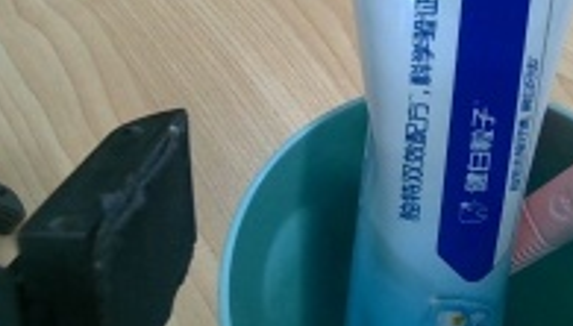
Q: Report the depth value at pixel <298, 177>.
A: about 142 millimetres
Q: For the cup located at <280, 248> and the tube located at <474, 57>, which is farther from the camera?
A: the cup
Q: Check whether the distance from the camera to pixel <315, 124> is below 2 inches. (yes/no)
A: no
